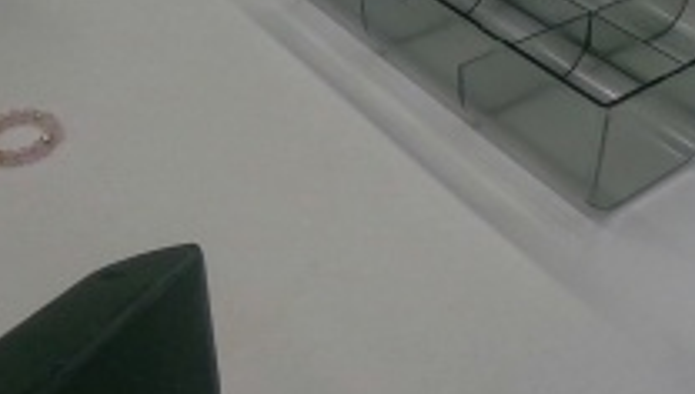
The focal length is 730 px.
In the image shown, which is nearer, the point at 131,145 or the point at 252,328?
the point at 252,328

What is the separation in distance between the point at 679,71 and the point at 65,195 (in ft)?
0.61

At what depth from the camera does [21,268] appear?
0.22 m

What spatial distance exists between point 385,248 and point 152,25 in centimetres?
16.0

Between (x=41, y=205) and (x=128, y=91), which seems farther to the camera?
(x=128, y=91)

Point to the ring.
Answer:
[5, 138]

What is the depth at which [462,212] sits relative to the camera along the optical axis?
221 millimetres

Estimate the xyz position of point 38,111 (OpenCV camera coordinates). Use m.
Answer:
(-0.104, -0.029, 0.274)

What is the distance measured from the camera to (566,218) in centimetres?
21.5

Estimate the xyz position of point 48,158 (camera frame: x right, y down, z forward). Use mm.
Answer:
(-93, -12, 255)

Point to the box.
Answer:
[566, 5]

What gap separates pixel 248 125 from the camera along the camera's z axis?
26.2cm

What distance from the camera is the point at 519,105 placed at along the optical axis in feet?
0.71

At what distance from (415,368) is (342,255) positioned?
0.146ft

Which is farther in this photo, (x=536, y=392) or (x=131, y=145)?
(x=131, y=145)

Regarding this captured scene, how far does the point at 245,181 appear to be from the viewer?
0.24 m

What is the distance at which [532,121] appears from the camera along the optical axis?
0.703 ft

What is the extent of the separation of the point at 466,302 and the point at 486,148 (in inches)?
2.66

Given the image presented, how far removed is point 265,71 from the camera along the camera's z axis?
0.29m
